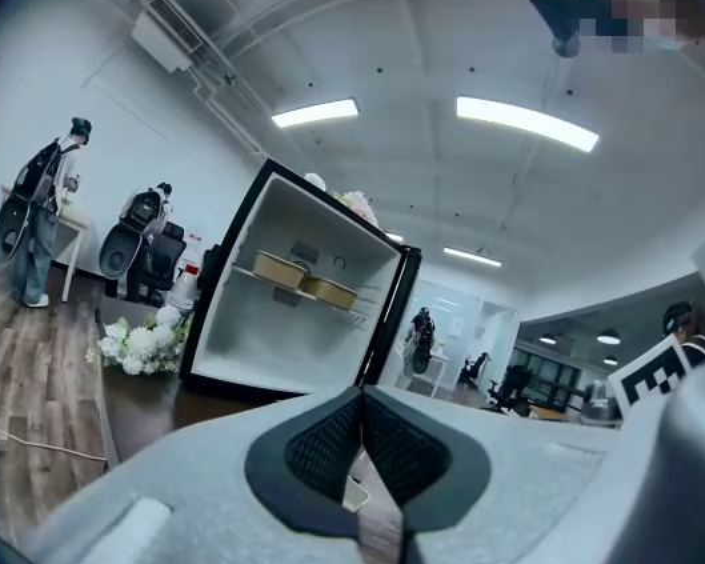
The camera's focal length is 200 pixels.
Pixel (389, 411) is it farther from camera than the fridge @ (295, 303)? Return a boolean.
False
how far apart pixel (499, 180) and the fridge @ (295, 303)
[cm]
371.6 cm
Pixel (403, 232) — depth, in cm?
540.1 cm
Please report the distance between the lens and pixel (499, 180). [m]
2.649 m
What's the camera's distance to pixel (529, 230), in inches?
126.2 in
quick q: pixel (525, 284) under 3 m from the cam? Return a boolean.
False
